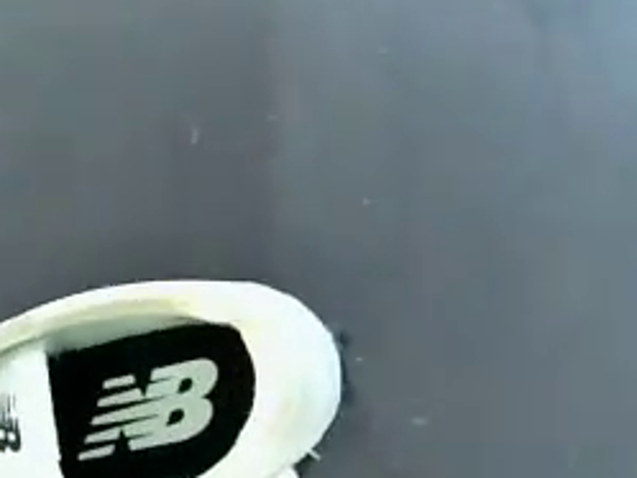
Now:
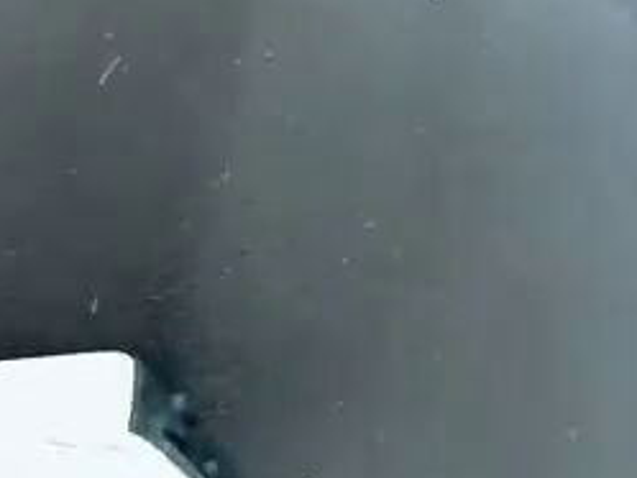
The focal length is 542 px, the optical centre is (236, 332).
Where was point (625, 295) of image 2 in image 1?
[552, 219]
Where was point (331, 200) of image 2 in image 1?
[340, 191]
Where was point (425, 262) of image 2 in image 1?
[404, 218]
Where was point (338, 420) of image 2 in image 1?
[368, 319]
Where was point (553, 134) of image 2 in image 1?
[478, 124]
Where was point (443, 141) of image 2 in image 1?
[403, 145]
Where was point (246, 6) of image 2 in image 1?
[268, 83]
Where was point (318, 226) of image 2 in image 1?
[335, 207]
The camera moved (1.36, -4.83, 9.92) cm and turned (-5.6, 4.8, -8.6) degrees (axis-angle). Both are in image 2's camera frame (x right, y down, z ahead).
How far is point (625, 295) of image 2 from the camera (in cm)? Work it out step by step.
Same point in image 1: (552, 219)
Lens distortion: too large to triangulate
Estimated depth ≈ 16.8 cm
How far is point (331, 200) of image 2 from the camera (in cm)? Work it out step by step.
Same point in image 1: (340, 191)
Lens distortion: small
Without the rotation = (340, 191) rotated by (5.6, -4.8, 8.6) degrees = (320, 150)
Shift in y = 150 − 200 = -50 px
Pixels from centre = 150 − 332 = -182 px
Depth = (focal length × move down − pixels from centre × move ahead) ÷ shift = (542 × (-4.83) − (-182) × 9.92) ÷ (-50) = (-2617.86 − (-1805.44)) ÷ (-50) = -812.42 ÷ (-50) = 16.2 cm
